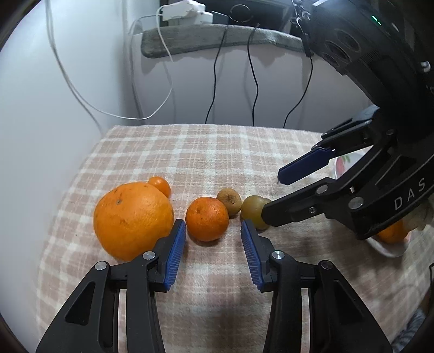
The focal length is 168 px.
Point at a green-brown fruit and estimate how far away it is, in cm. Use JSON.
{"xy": [252, 210], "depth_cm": 14.8}
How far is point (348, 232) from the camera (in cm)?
14.8
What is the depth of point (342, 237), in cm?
14.5
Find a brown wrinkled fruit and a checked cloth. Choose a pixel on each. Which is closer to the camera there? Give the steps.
Brown wrinkled fruit: at (229, 201), depth ~ 15.9 cm
Checked cloth: at (217, 152), depth ~ 23.4 cm
Depths: 15.9 < 23.4
Closer: brown wrinkled fruit
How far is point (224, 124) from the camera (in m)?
0.483
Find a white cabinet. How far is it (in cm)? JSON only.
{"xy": [271, 81], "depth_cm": 37.6}
